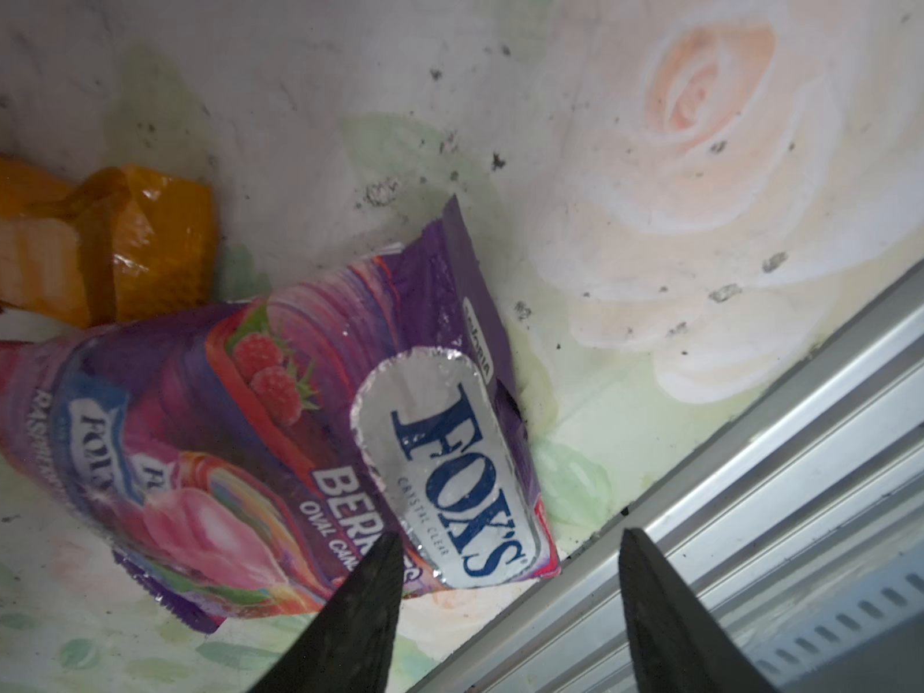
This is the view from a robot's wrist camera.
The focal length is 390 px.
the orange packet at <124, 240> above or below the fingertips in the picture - above
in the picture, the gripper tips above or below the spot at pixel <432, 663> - above
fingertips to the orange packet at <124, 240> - 5 in
